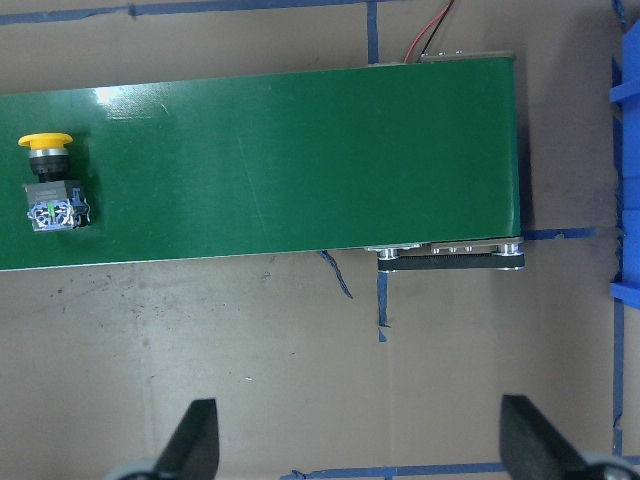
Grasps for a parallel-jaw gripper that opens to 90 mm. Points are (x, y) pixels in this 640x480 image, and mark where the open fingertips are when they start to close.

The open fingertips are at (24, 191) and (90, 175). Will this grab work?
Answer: Yes

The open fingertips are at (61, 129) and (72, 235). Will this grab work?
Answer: Yes

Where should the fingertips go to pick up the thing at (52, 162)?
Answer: [[21, 192], [95, 176]]

